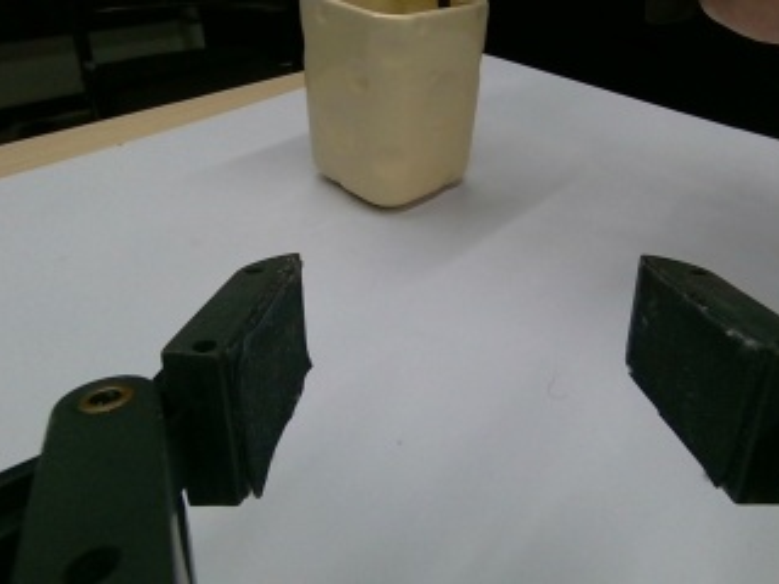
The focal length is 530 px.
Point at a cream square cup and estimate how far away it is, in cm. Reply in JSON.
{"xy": [393, 49], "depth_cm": 25.2}
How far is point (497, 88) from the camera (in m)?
0.51
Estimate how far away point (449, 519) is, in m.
0.17
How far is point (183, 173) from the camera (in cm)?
34.0
